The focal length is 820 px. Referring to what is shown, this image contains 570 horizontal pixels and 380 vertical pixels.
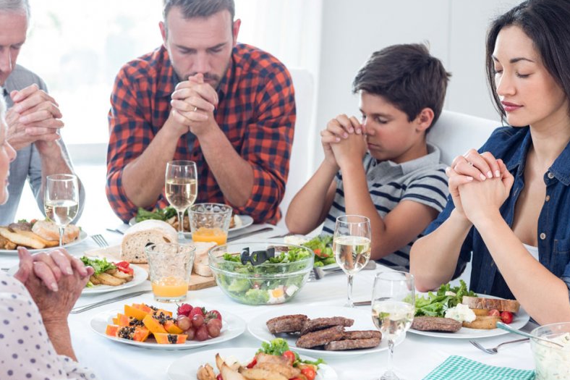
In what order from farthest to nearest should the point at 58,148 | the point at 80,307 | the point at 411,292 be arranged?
the point at 58,148 → the point at 80,307 → the point at 411,292

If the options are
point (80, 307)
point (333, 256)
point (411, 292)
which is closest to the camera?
point (411, 292)

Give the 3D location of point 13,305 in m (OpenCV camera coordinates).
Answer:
(-0.39, 0.16, 1.16)

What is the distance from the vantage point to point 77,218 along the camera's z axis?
2.59 m

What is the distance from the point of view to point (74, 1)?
4.08 m

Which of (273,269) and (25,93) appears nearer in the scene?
(273,269)

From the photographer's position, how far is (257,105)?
9.61ft

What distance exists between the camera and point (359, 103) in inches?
105

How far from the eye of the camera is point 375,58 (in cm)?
264

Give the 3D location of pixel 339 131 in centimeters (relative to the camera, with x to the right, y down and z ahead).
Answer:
(17, -18, 255)

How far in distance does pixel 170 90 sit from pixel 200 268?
1055 mm

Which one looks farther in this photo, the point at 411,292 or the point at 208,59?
the point at 208,59

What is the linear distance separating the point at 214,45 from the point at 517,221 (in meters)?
1.15

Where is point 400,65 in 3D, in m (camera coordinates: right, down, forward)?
(0.36, -0.39, 2.60)

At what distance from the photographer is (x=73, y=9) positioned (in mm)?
4085

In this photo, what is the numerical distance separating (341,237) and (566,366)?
1.86 ft

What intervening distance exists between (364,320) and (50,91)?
2855mm

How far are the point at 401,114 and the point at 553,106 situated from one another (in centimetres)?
75

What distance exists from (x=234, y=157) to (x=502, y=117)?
2.92 ft

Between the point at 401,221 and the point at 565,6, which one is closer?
the point at 565,6

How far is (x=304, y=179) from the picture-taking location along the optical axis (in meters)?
3.52

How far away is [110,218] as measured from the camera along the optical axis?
4.27 metres

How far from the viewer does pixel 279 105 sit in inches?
114
